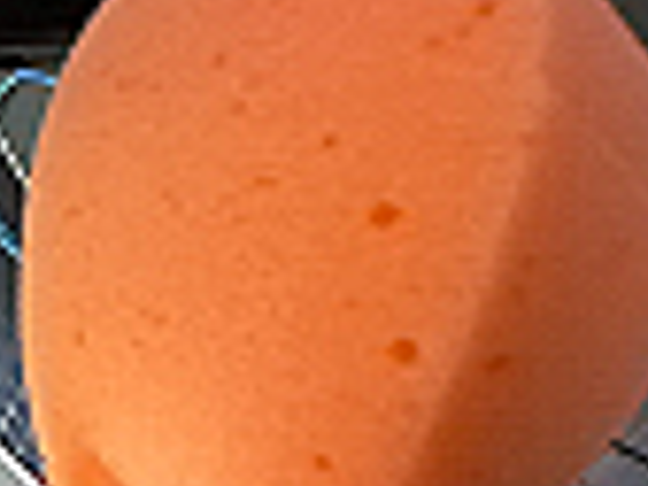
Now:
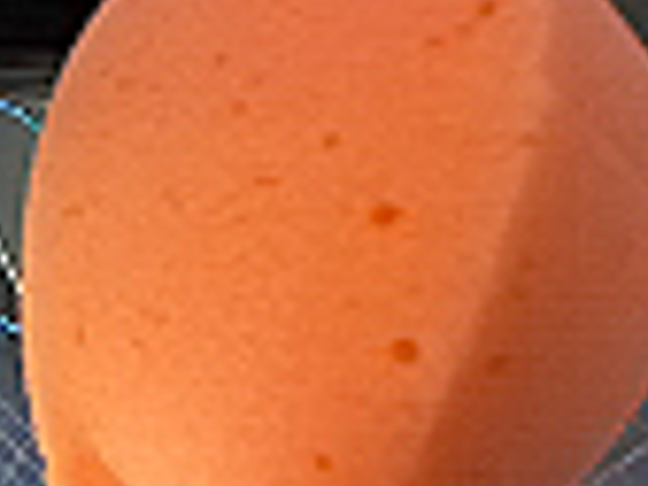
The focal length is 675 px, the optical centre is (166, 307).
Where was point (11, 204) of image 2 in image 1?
hidden
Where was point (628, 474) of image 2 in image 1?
out of view
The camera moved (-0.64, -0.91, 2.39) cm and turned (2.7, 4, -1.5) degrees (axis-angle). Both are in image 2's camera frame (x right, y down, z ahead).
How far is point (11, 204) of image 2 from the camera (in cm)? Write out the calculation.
In image 1: hidden, so can't triangulate
Depth by eye: about 52.8 cm
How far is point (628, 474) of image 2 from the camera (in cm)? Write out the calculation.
In image 1: out of view, so can't triangulate
Depth by eye: about 66.5 cm
